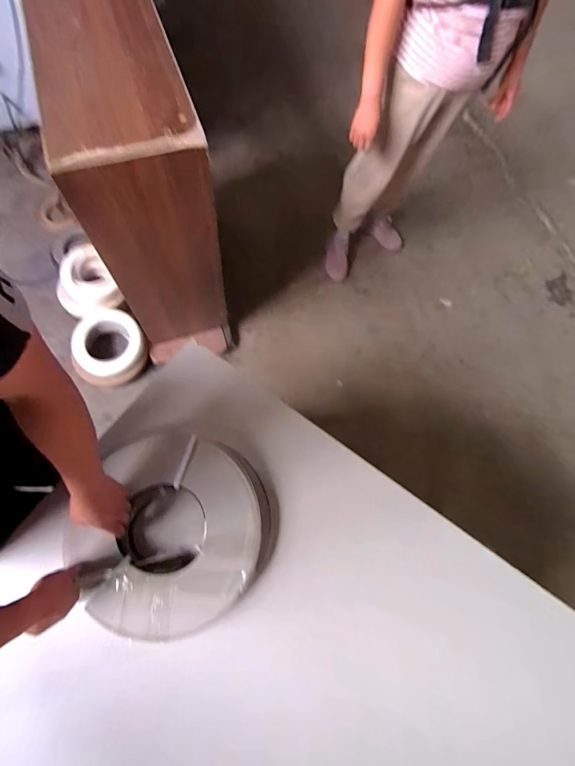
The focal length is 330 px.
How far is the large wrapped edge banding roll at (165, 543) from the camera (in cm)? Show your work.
Endpoints: (167, 433), (167, 641)
True size ≈ 44.6 cm
Size in the image = 641 - 433 = 208 px
Depth = focal length · true size / size in the image = 330 · 44.6 / 208 = 70.8 cm
